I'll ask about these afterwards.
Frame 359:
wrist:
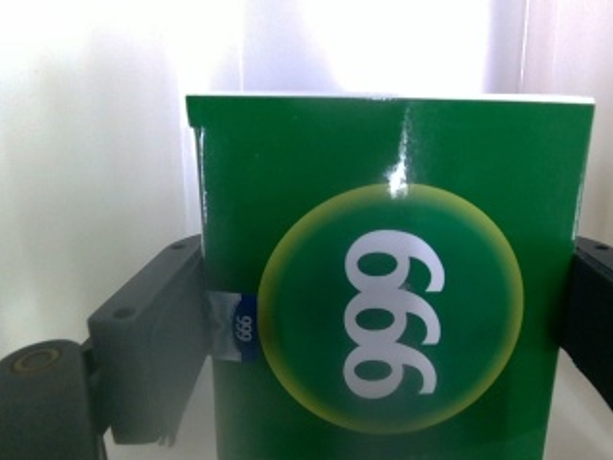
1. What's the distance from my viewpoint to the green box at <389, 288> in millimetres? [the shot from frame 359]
80 mm
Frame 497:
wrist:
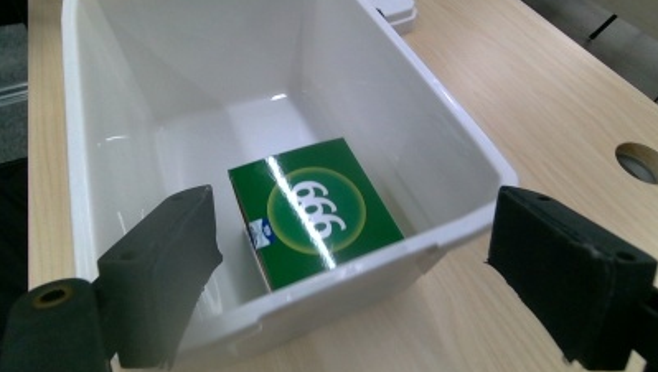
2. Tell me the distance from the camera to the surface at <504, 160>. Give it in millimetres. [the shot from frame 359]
75 mm
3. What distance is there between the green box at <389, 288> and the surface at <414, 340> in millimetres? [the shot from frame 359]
12 mm
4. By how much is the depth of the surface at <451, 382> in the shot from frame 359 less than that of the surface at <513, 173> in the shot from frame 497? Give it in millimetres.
75 mm
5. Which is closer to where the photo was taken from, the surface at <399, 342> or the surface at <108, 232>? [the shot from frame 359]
the surface at <399, 342>
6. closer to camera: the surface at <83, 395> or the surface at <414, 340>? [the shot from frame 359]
the surface at <83, 395>
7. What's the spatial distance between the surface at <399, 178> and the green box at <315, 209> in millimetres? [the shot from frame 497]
74 mm
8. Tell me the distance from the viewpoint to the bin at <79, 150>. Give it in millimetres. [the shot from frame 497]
151 mm
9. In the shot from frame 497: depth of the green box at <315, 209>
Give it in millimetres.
195 mm
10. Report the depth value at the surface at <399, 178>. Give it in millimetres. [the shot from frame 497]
242 mm
